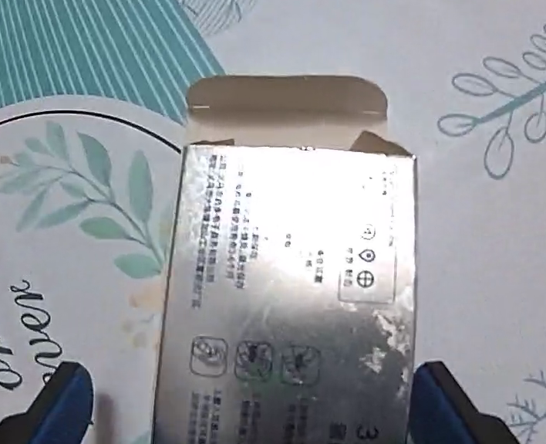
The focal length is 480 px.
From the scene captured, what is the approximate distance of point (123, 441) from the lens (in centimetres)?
12.1

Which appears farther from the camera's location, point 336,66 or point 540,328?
point 336,66

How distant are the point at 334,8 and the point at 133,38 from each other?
7.4 centimetres

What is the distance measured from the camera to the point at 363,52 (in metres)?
0.149

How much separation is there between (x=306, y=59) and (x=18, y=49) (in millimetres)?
121

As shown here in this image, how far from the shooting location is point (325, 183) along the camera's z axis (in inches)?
4.51

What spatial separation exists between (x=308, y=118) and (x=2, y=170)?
111mm

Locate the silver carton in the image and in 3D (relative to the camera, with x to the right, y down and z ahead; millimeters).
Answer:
[288, 325], at (4, 24, 106)

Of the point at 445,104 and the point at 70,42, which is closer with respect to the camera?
the point at 445,104

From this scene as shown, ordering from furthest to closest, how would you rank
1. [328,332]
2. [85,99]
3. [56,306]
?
1. [85,99]
2. [56,306]
3. [328,332]

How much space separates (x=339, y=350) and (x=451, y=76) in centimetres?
9.7

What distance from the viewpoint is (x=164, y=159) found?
0.475 ft

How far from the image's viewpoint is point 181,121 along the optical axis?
0.148 metres

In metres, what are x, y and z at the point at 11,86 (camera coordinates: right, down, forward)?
(-0.104, -0.056, 0.163)

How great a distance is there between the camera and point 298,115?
0.143 meters

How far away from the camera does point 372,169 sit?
0.115 m

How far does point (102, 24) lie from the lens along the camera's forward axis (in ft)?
0.543

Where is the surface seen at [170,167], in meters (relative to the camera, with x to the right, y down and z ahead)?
(-0.032, -0.017, 0.144)
